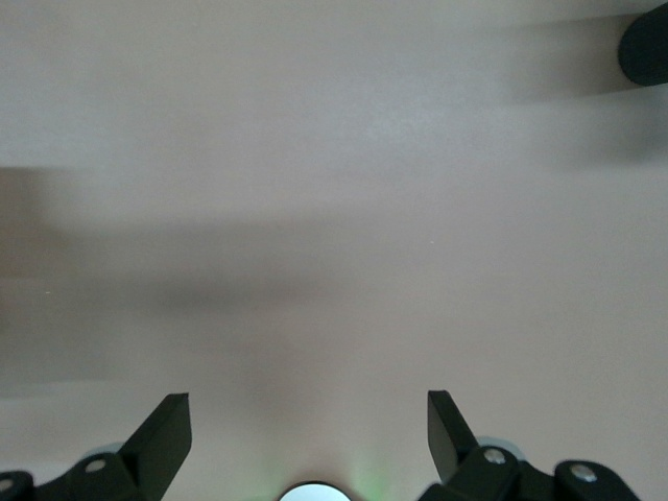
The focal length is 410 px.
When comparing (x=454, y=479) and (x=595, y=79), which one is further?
(x=595, y=79)

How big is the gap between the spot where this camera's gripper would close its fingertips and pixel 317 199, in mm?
460

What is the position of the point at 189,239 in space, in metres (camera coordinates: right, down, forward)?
(-0.226, -0.019, 0.620)

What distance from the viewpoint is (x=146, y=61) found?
562mm

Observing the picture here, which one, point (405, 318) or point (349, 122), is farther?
point (405, 318)

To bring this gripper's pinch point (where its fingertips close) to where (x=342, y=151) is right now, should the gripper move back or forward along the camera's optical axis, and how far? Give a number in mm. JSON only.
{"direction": "forward", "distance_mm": 422}

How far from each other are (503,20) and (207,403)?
2.426 ft

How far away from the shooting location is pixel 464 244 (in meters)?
0.614

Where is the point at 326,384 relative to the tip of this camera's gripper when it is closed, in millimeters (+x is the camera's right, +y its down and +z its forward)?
(-7, 161, 508)

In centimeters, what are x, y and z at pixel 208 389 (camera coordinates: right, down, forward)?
(-21.7, 23.2, 67.9)

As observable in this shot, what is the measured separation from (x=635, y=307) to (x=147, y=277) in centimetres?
77.1

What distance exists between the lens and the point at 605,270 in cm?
61.9

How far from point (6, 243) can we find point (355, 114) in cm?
57.5

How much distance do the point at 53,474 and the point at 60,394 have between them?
16.7cm

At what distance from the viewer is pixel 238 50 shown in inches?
21.92

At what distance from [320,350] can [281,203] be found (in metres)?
0.246

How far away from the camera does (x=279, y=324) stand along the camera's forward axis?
25.55 inches

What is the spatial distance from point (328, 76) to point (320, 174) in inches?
5.35

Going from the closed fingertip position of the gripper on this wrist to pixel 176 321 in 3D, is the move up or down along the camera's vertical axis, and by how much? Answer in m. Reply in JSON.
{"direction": "down", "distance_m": 0.053}

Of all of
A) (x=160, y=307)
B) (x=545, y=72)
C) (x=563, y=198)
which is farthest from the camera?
(x=160, y=307)

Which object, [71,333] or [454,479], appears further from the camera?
[71,333]

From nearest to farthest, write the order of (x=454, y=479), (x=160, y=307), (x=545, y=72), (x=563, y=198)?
(x=454, y=479), (x=545, y=72), (x=563, y=198), (x=160, y=307)

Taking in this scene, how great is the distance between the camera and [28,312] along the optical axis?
0.652 meters

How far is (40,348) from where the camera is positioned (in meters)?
0.666

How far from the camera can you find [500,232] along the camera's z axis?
0.608m

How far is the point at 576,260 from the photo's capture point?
61.6 centimetres

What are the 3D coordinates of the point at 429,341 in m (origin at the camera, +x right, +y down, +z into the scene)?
(0.150, 0.145, 0.651)
